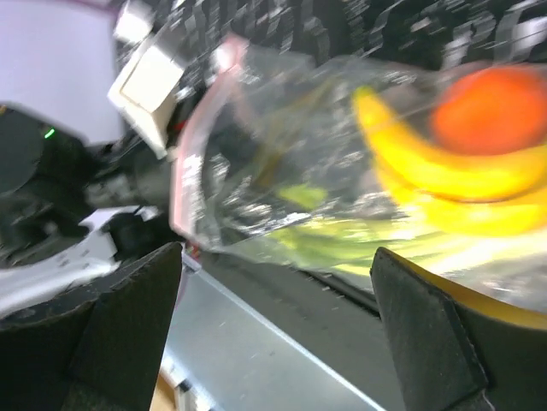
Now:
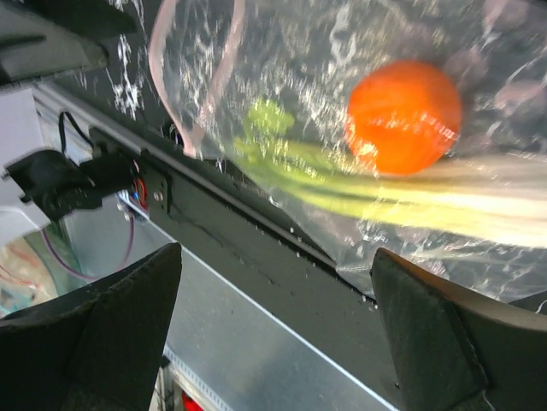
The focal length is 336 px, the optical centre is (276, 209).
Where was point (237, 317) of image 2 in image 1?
[277, 359]
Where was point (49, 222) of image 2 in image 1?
[120, 266]
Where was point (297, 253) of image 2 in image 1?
[325, 288]
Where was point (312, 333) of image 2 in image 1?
[345, 369]
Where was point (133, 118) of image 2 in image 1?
hidden
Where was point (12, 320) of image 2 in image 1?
on the gripper
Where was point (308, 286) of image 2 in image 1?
[338, 319]
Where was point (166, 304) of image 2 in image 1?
on the gripper
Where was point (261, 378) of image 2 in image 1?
out of view
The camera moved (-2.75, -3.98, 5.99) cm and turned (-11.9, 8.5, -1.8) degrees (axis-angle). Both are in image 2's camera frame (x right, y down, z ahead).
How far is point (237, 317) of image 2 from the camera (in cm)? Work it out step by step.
In image 1: (277, 359)
Lens distortion: small
Corrected for the turn = (277, 359) rotated by (11.9, -8.5, 1.8) degrees = (225, 282)
Shift in y = 282 - 317 = -35 px
Pixels from centre = 282 - 209 = 73 px
Depth = (focal length * move down - pixels from centre * move ahead) / shift = (336 * (-3.98) - 73 * 5.99) / (-35) = (-1337.28 - 437.27) / (-35) = -1774.55 / (-35) = 50.7 cm
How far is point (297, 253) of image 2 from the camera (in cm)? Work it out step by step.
In image 1: (325, 288)
Lens distortion: small
Corrected for the turn = (325, 288) rotated by (11.9, -8.5, 1.8) degrees = (273, 217)
Shift in y = 217 - 253 = -36 px
Pixels from centre = 217 - 209 = 8 px
Depth = (focal length * move down - pixels from centre * move ahead) / shift = (336 * (-3.98) - 8 * 5.99) / (-36) = (-1337.28 - 47.92) / (-36) = -1385.2 / (-36) = 38.5 cm
